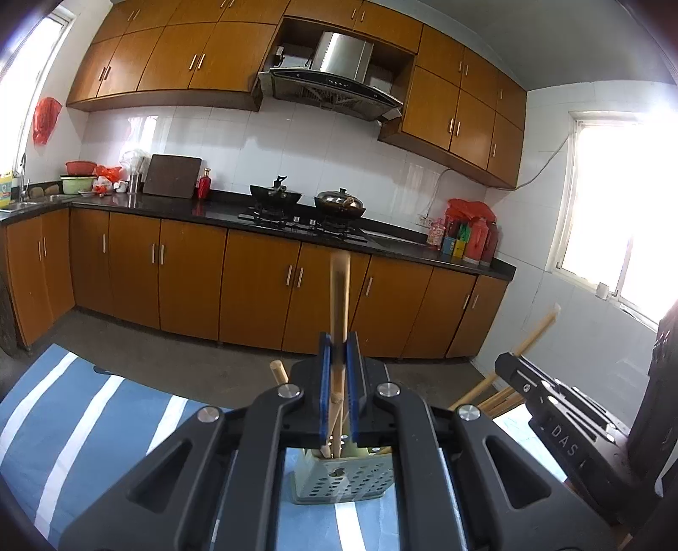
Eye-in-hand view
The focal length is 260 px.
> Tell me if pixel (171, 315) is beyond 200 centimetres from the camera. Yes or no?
No.
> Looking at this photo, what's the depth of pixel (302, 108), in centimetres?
Depth: 154.5 centimetres.
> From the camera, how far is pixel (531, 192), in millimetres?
Close to 1523 millimetres.
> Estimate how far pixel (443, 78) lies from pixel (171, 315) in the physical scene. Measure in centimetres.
It's about 230.5 centimetres.
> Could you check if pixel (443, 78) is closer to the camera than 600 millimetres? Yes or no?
No.
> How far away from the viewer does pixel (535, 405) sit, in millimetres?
It's 99 millimetres away.
